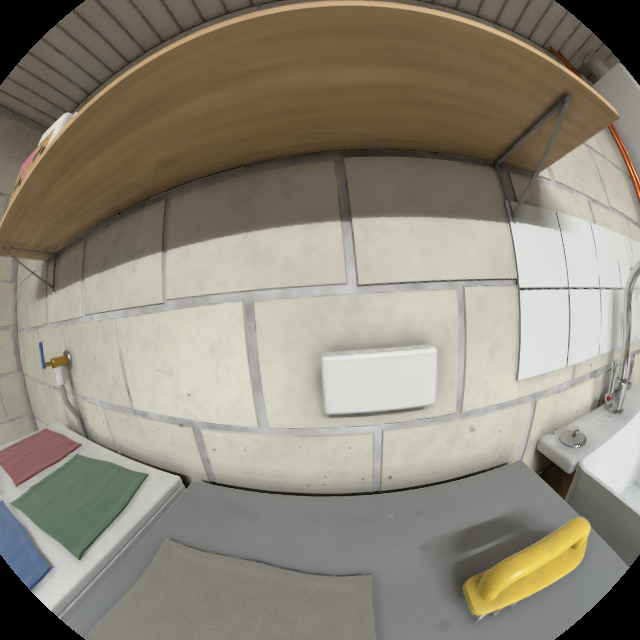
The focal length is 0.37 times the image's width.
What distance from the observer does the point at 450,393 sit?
0.31 metres

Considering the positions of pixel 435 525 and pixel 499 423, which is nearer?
pixel 435 525

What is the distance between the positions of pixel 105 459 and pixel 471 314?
0.76 m

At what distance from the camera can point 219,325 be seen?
0.33 metres

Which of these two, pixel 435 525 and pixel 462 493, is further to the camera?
pixel 462 493

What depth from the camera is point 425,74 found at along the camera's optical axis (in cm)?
13.6

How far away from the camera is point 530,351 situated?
286 mm

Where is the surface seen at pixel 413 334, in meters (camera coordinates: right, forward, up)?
(0.128, 0.311, -0.020)

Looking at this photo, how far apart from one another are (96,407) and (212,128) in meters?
0.65

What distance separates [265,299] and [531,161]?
1.724 feet

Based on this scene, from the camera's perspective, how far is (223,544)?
0.19 meters

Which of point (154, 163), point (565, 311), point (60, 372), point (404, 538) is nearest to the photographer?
point (404, 538)

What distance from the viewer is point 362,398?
28.6cm

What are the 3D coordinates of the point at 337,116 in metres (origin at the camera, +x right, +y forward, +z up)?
(0.022, 0.223, 0.255)

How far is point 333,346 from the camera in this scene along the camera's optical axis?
0.32 meters

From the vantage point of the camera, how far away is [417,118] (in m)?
0.21

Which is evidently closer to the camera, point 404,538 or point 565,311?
point 404,538

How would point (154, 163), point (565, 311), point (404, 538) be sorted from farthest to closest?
point (565, 311) > point (154, 163) > point (404, 538)

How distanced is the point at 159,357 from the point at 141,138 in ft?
1.14

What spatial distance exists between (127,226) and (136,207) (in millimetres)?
42

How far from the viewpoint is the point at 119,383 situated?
36.6cm

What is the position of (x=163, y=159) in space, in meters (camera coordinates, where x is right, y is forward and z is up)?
(-0.232, 0.244, 0.238)

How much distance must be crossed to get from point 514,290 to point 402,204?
0.23 m
